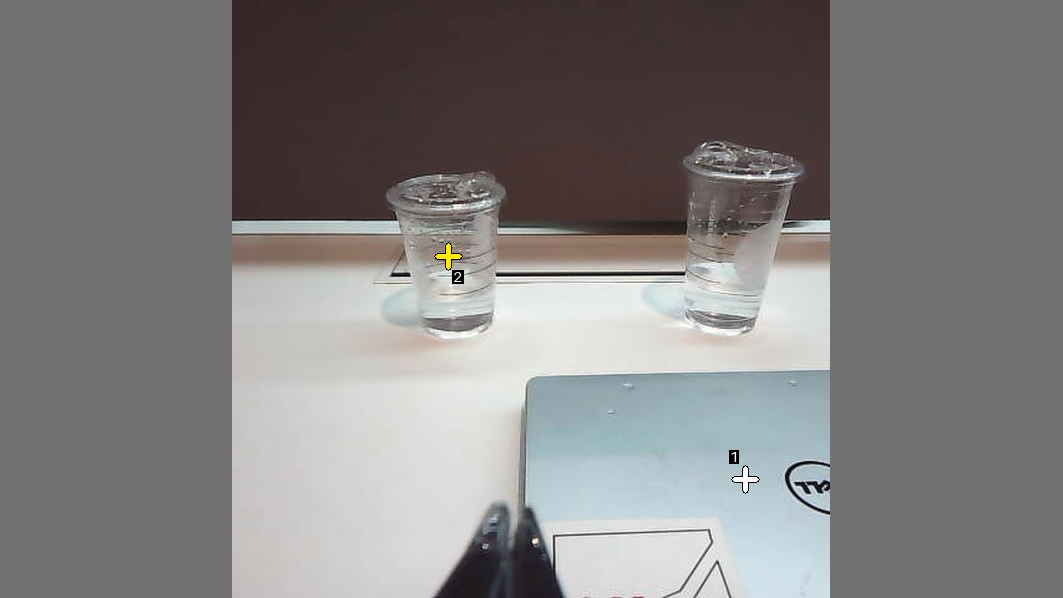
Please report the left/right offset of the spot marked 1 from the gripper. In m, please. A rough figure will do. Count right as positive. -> 0.11
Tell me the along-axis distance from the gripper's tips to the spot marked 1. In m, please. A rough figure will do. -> 0.16
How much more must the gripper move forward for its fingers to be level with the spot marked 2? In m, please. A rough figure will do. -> 0.35
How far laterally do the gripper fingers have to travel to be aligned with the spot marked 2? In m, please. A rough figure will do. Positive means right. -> -0.09
